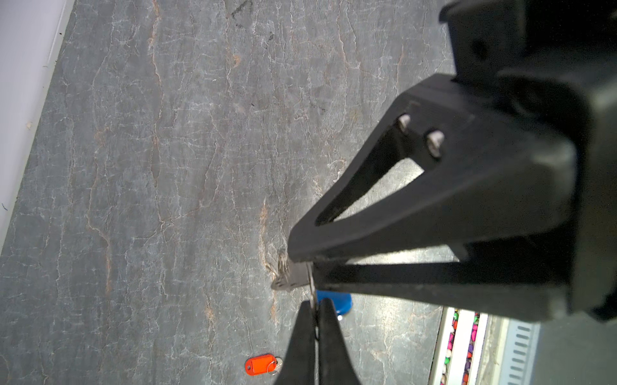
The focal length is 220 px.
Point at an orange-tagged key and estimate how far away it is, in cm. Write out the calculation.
Position in the image: (262, 364)
Endpoints: (245, 368), (276, 361)
Apparent size = √((276 − 245)² + (368 − 361)²) = 32 px
Real size ≈ 5.0 cm
Depth = focal length × real size / apparent size = 220 × 5.0 / 32 = 34.4 cm
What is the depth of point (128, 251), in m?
0.345
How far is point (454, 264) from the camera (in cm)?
7.5
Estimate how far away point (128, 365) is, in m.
0.336
